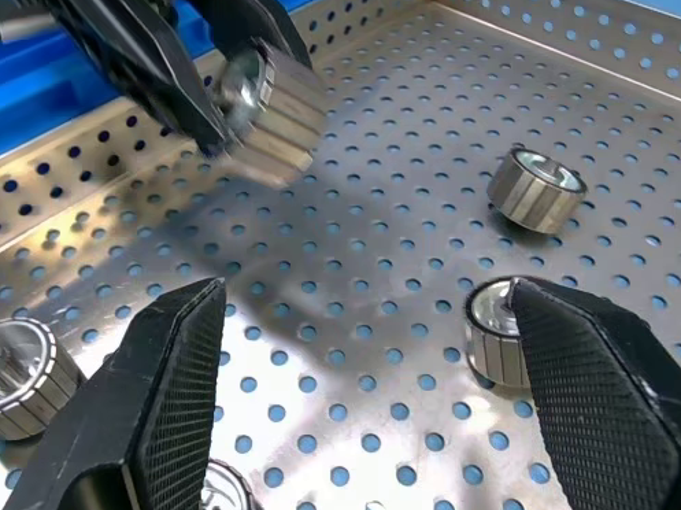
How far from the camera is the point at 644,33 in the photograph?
0.994 feet

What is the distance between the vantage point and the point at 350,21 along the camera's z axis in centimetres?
32.7

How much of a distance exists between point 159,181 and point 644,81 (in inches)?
10.85

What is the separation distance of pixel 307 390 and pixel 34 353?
0.094 metres

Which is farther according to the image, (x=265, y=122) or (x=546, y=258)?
(x=546, y=258)

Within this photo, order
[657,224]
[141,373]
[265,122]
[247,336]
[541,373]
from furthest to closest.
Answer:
[657,224]
[247,336]
[265,122]
[541,373]
[141,373]

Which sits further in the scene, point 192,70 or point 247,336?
point 247,336

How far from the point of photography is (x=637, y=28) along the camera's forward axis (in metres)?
0.304

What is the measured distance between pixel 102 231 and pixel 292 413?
0.123 metres

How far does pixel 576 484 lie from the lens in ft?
0.272

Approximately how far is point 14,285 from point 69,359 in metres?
0.058

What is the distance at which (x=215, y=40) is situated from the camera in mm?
187

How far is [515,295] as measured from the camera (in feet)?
0.343

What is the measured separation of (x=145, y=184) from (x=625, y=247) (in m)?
0.220

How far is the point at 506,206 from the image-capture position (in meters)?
0.228

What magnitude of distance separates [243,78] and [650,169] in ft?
0.712

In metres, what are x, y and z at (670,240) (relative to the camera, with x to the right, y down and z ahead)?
(0.143, -0.006, 0.241)

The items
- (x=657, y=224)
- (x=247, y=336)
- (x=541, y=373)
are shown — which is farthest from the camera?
(x=657, y=224)

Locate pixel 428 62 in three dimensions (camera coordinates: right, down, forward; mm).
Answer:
(53, -117, 328)

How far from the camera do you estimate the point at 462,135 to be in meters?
0.284

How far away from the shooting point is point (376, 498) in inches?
6.74

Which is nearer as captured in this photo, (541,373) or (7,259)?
(541,373)

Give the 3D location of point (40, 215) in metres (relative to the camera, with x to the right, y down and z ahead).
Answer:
(-0.136, -0.018, 0.235)
